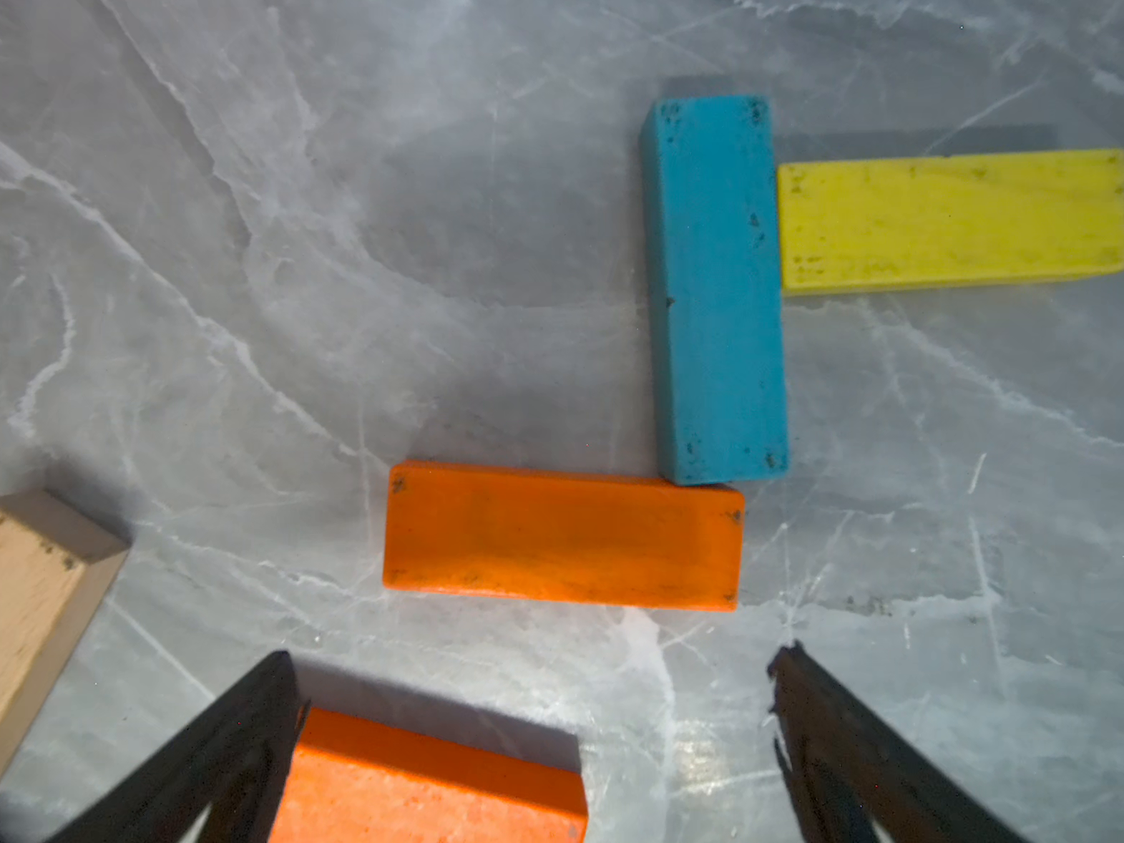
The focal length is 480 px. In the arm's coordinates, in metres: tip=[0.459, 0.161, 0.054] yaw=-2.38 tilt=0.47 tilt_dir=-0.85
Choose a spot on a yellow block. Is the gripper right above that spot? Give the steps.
Yellow block: pixel (978, 218)
Where the gripper would land: (537, 597)
Error right in the picture ≈ 0.112 m
Error up in the picture ≈ 0.095 m
Picture right, in the arm's axes = (cos(yaw), sin(yaw)) = (cos(-2.38), sin(-2.38)) = (-0.724, -0.690)
Picture up, in the arm's axes = (-sin(yaw), cos(yaw)) = (0.690, -0.724)
Move = error right × picture right + error up × picture up = 0.112 × (-0.724, -0.690) + 0.095 × (0.690, -0.724) = (-0.016, -0.146) m
Target = tip + move = (0.459, 0.161) + (-0.016, -0.146) = (0.443, 0.015) m
Length of the move = √((-0.016)² + (-0.146)²) = 0.147 m
Lined up (within 0.02 m)? 0.147 ≥ 0.02, so no
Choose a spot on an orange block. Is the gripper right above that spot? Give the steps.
Orange block: pixel (487, 531)
Where the gripper would land: (537, 597)
Error right in the picture ≈ -0.013 m
Error up in the picture ≈ 0.021 m
Picture right, in the arm's axes = (cos(yaw), sin(yaw)) = (cos(-2.38), sin(-2.38)) = (-0.724, -0.690)
Picture up, in the arm's axes = (-sin(yaw), cos(yaw)) = (0.690, -0.724)
Move = error right × picture right + error up × picture up = -0.013 × (-0.724, -0.690) + 0.021 × (0.690, -0.724) = (0.024, -0.006) m
Target = tip + move = (0.459, 0.161) + (0.024, -0.006) = (0.483, 0.155) m
Length of the move = √(0.024² + (-0.006)²) = 0.025 m
Lined up (within 0.02 m)? 0.025 ≥ 0.02, so no
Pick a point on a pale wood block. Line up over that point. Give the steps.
Pale wood block: pixel (33, 564)
Where the gripper would land: (537, 597)
Error right in the picture ≈ -0.125 m
Error up in the picture ≈ 0.014 m
Picture right, in the arm's axes = (cos(yaw), sin(yaw)) = (cos(-2.38), sin(-2.38)) = (-0.724, -0.690)
Picture up, in the arm's axes = (-sin(yaw), cos(yaw)) = (0.690, -0.724)
Move = error right × picture right + error up × picture up = -0.125 × (-0.724, -0.690) + 0.014 × (0.690, -0.724) = (0.100, 0.076) m
Target = tip + move = (0.459, 0.161) + (0.100, 0.076) = (0.559, 0.237) m
Length of the move = √(0.100² + 0.076²) = 0.126 m
Lined up before the move (within 0.02 m)? 0.126 ≥ 0.02, so no
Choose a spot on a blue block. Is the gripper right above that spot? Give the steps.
Blue block: pixel (706, 137)
Where the gripper would land: (537, 597)
Error right in the picture ≈ 0.042 m
Error up in the picture ≈ 0.113 m
Picture right, in the arm's axes = (cos(yaw), sin(yaw)) = (cos(-2.38), sin(-2.38)) = (-0.724, -0.690)
Picture up, in the arm's axes = (-sin(yaw), cos(yaw)) = (0.690, -0.724)
Move = error right × picture right + error up × picture up = 0.042 × (-0.724, -0.690) + 0.113 × (0.690, -0.724) = (0.048, -0.111) m
Target = tip + move = (0.459, 0.161) + (0.048, -0.111) = (0.507, 0.050) m
Length of the move = √(0.048² + (-0.111)²) = 0.121 m
Lined up (within 0.02 m)? 0.121 ≥ 0.02, so no
